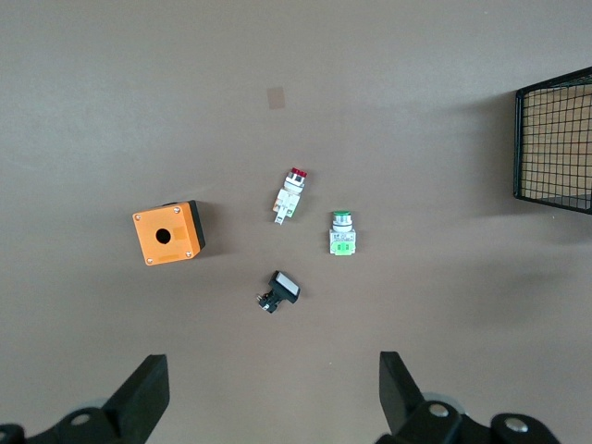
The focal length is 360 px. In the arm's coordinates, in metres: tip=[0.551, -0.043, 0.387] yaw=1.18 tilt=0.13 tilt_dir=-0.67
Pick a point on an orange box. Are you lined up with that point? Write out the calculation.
Orange box: pixel (169, 228)
Spot straight below the gripper: (301, 211)
Offset right in the picture ≈ -0.182 m
Offset up in the picture ≈ -0.011 m
Picture right, in the arm's axes = (cos(yaw), sin(yaw)) = (cos(1.18), sin(1.18)) = (0.381, 0.925)
Picture up, in the arm's axes = (-sin(yaw), cos(yaw)) = (-0.925, 0.381)
Move = offset right × picture right + offset up × picture up = -0.182 × (0.381, 0.925) + (-0.011) × (-0.925, 0.381) = (-0.059, -0.173) m
New position = tip + move = (0.551, -0.043) + (-0.059, -0.173) = (0.492, -0.216) m
Length of the move = √((-0.059)² + (-0.173)²) = 0.183 m
Lined up (within 0.02 m)? 0.183 ≥ 0.02, so no
